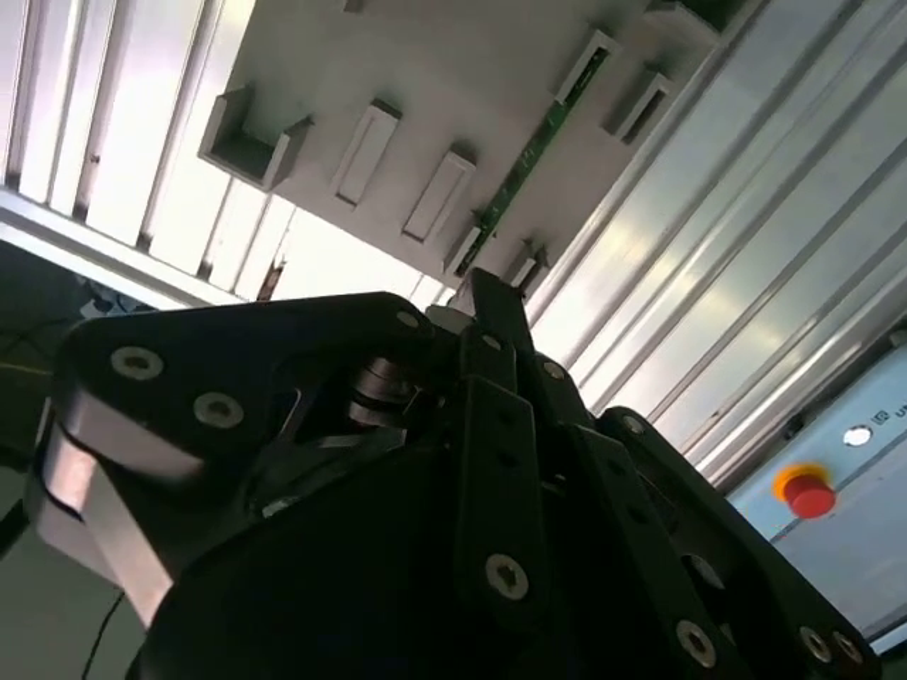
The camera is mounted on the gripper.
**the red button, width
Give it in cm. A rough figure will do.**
3

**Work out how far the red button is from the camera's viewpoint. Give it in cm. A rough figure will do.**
37

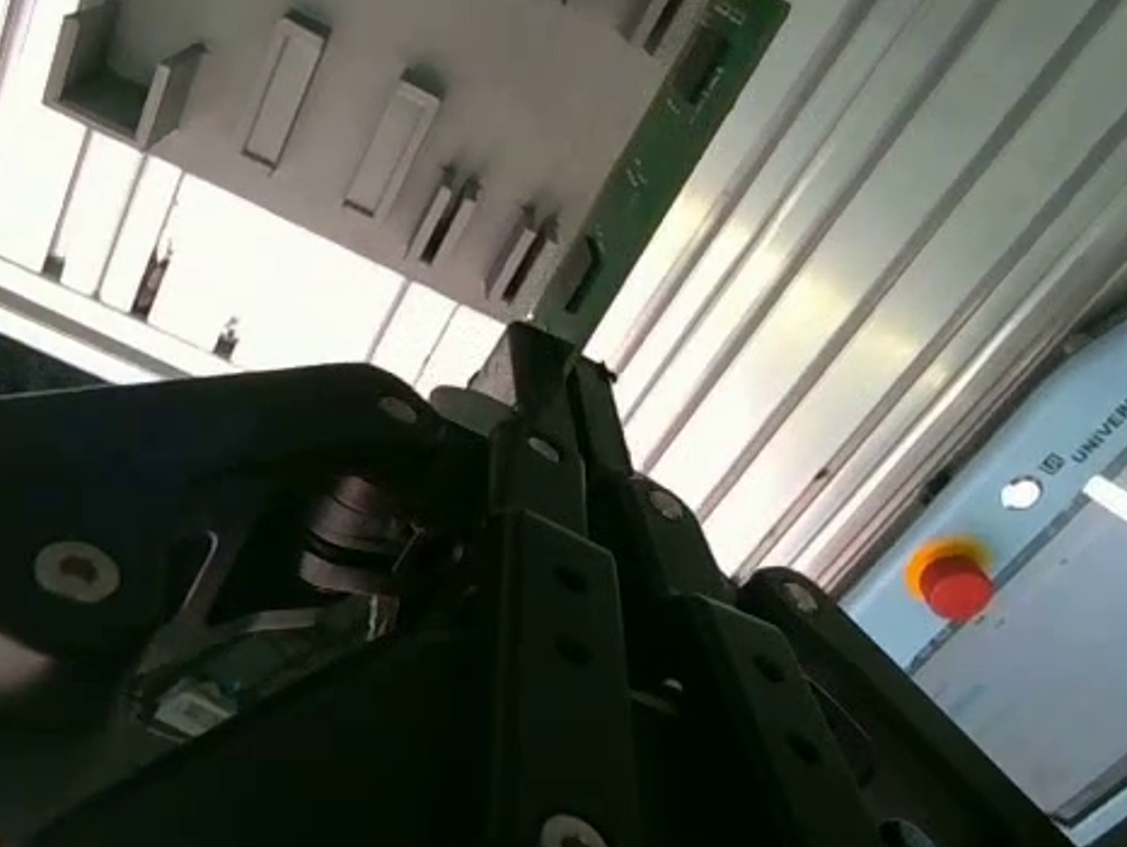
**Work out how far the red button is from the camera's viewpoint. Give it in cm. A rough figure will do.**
43

